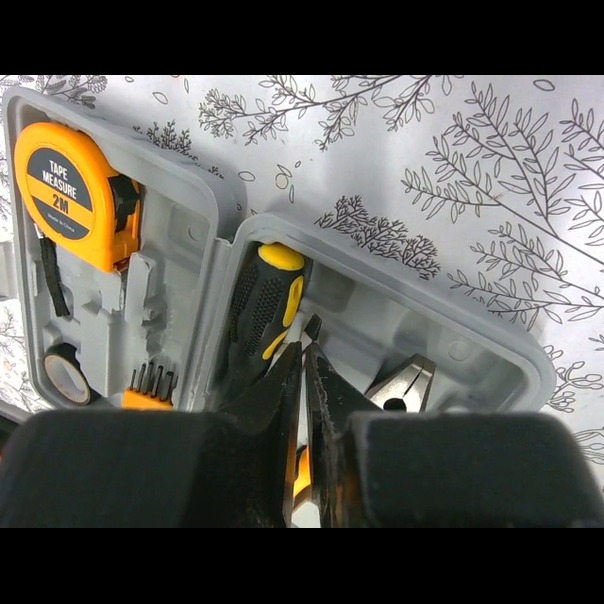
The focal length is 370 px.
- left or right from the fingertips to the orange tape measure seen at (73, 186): left
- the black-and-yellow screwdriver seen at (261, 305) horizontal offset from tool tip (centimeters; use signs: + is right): -1.6
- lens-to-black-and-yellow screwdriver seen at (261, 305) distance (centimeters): 14.1
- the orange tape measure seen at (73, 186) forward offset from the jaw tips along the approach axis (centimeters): 5.9
